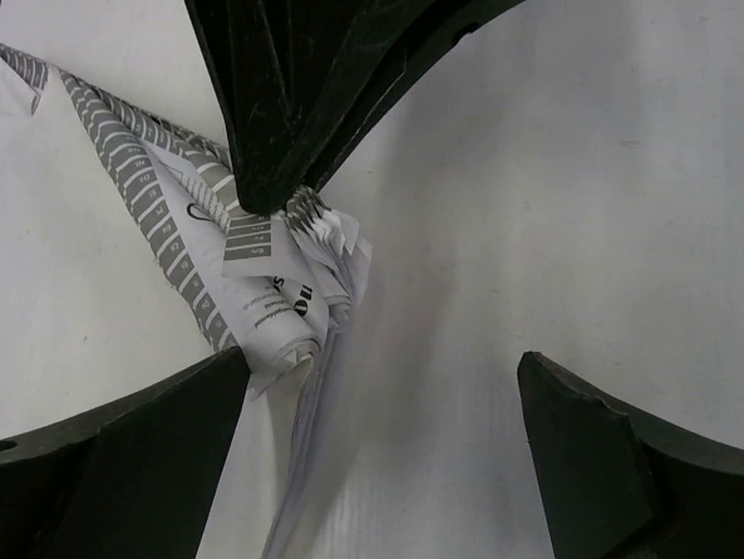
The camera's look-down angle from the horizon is 73 degrees.
